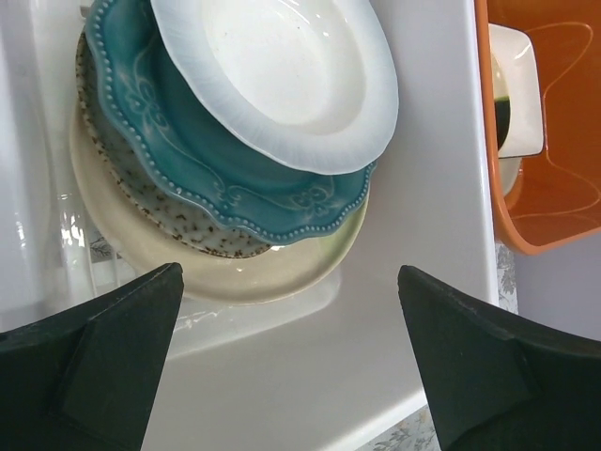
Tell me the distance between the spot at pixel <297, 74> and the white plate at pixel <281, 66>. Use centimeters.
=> 1.3 cm.
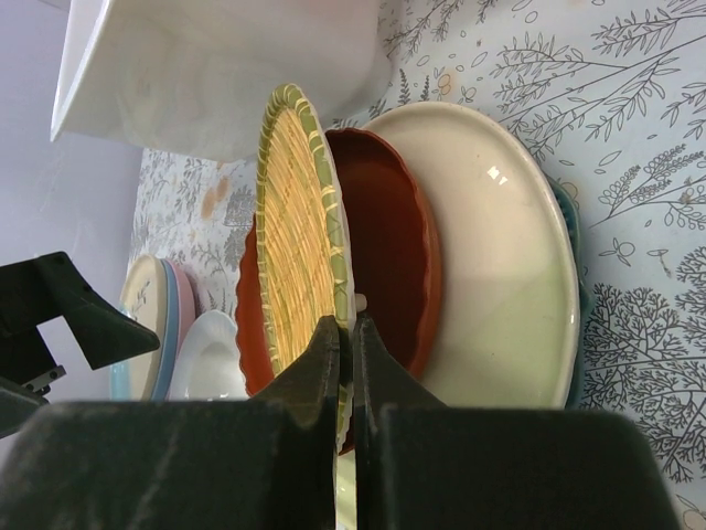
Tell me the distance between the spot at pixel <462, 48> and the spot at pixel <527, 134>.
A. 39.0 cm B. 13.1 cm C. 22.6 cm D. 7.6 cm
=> D
